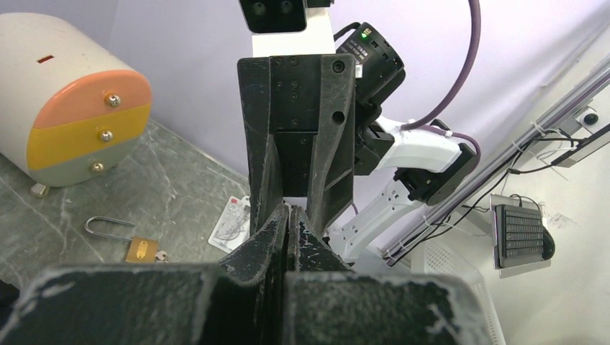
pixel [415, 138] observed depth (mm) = 423
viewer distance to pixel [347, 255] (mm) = 616
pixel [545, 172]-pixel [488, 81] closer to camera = pixel [488, 81]
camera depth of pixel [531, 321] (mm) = 1332
